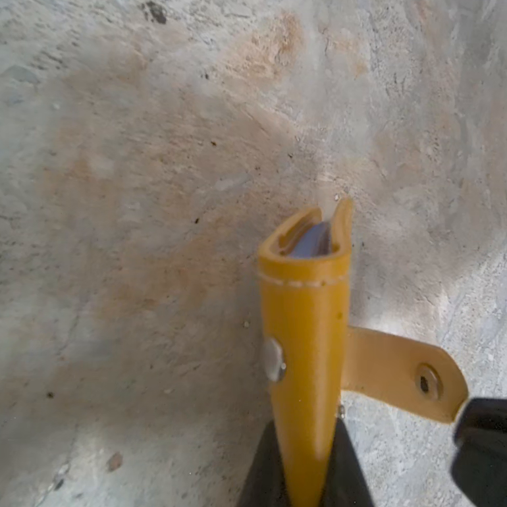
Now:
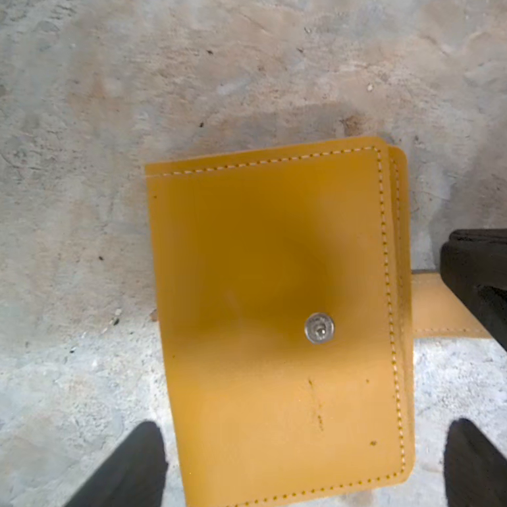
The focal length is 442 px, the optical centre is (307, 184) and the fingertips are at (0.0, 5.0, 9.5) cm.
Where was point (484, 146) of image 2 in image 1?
[401, 252]
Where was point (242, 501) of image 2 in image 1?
out of view
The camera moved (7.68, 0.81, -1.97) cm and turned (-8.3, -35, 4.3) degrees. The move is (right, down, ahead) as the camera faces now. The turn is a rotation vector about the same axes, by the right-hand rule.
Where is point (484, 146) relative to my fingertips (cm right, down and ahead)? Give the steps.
Same point in image 1: (401, 252)
Lens distortion: small
With the camera's turn undone = (401, 252) rotated by (8.3, 35, -4.3) degrees = (782, 177)
Disparity in x = 782 - 484 = 298 px
Pixels from centre = 782 - 307 = 475 px
Depth = (focal length × move right - pixels from centre × move ahead) / disparity = (442 × 7.68 - 475 × (-1.97)) / 298 = (3394.56 - (-935.75)) / 298 = 4330.31 / 298 = 14.5 cm
Right of the camera = (x - centre x) × depth / focal length = (484 - 307) × 14.5 / 442 = 5.8 cm
Down from the camera = (y - centre y) × depth / focal length = (146 - 184) × 14.5 / 442 = -1.2 cm
From the fingertips = (right, down, depth) - fingertips = (5.8, -1.2, 14.5) - (0.0, 5.0, 9.5) = (5.8, -6.2, 5.0) cm
Would the fingertips close on that exact spot? no
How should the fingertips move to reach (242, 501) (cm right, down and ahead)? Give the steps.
Same point in image 1: out of view, so can't triangulate
Depth by eye ≈ 13.8 cm
Right of the camera ≈ -2.0 cm
Down from the camera ≈ 9.2 cm
From the fingertips = (right, down, depth) - fingertips = (-2.0, 9.2, 13.8) - (0.0, 5.0, 9.5) = (-2.0, 4.2, 4.3) cm
Would the fingertips close on that exact spot? no
